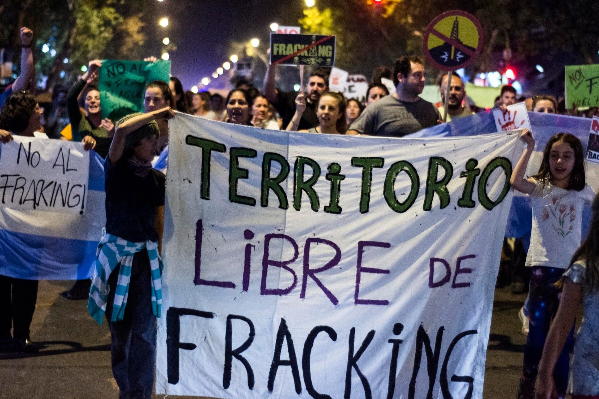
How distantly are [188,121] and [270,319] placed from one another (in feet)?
4.17

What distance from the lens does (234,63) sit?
2851cm

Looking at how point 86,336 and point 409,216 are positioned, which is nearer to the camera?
point 409,216

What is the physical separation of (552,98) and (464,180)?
13.1ft

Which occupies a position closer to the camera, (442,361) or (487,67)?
(442,361)

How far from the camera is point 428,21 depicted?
3091cm

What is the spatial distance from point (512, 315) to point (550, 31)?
59.7 ft

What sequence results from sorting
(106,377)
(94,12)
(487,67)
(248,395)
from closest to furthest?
(248,395) → (106,377) → (487,67) → (94,12)

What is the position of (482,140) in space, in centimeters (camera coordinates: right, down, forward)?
(110, -36, 515)

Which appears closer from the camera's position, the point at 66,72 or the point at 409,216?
the point at 409,216

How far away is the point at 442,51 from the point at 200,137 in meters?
3.13

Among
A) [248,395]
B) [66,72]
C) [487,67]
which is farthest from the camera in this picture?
[66,72]

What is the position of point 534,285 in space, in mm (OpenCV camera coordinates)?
(1507, 554, 5457)

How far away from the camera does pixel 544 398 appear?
3.69m

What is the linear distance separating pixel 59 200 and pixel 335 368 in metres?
3.18

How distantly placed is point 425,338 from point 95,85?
15.6 feet

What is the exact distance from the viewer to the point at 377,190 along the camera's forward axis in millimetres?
5069

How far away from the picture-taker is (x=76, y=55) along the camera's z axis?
40.6 metres

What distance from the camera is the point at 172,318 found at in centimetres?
502

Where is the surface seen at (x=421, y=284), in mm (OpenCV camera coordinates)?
(724, 502, 5027)

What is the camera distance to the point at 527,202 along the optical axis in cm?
672

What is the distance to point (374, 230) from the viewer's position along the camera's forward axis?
5061mm

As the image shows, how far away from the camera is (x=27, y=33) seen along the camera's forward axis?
737 centimetres
